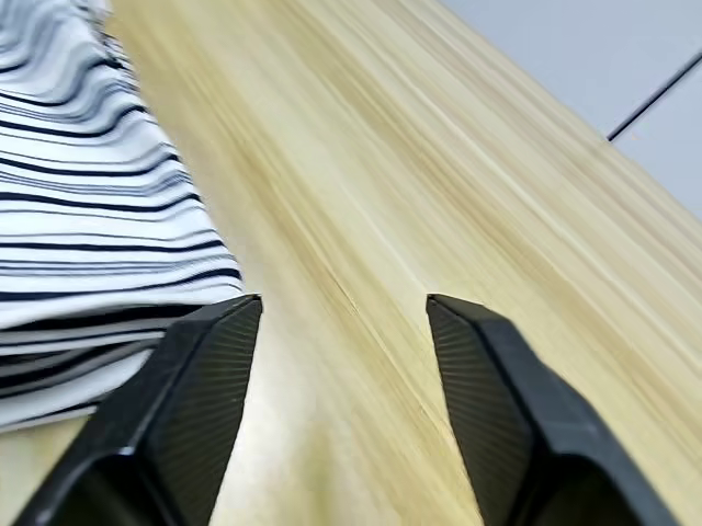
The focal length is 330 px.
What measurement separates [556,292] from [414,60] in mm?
365

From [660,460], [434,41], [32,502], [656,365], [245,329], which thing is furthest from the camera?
[434,41]

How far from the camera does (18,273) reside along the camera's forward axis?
9.6 cm

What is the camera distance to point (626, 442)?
0.574 ft

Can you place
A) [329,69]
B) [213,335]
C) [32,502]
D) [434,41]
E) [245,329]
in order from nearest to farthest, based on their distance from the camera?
[32,502]
[213,335]
[245,329]
[329,69]
[434,41]

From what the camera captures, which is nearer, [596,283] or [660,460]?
[660,460]

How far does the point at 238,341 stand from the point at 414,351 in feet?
0.30

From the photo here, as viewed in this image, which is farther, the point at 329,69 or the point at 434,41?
the point at 434,41

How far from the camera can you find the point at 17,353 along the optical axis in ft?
0.28

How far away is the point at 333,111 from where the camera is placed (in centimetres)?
26.4

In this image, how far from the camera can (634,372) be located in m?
0.22

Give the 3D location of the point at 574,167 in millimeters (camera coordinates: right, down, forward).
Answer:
(311, -159, 462)

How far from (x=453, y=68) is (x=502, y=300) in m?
0.45

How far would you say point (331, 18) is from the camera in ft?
1.30

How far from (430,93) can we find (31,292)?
1.351ft

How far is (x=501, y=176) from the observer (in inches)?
12.87

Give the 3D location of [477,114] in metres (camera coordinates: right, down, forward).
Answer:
(0.160, -0.211, 0.419)

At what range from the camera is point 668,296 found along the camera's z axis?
322 millimetres

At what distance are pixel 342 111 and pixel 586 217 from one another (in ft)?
0.93

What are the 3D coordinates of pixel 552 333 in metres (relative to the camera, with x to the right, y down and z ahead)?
(0.126, 0.032, 0.207)

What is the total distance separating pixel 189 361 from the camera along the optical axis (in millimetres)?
62

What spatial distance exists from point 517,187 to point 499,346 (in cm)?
31.1
